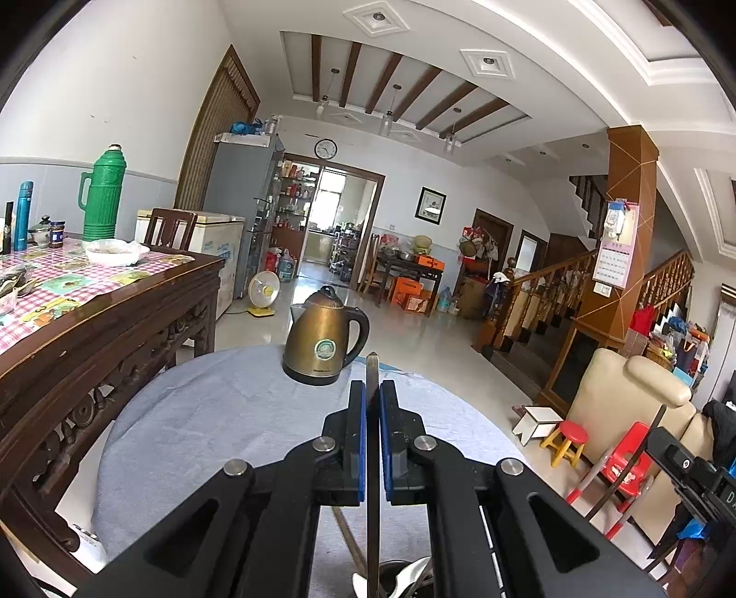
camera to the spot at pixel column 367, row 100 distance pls About 2.995m
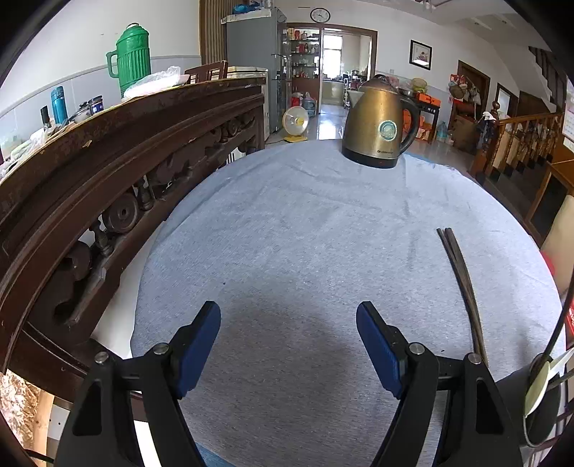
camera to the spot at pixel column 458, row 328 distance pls About 0.188m
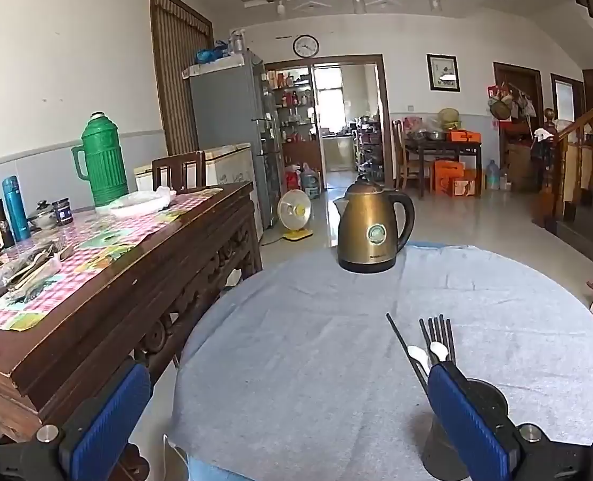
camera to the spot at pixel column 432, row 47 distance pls About 3.971m
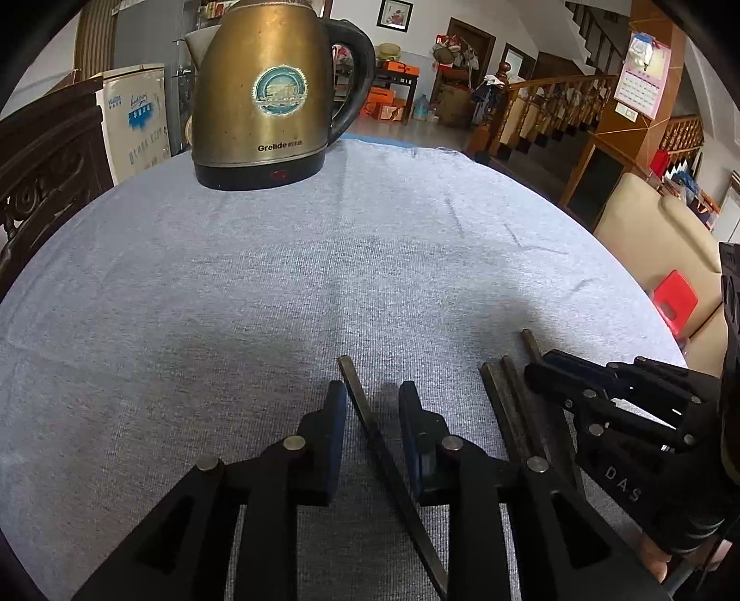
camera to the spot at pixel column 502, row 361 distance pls About 0.154m
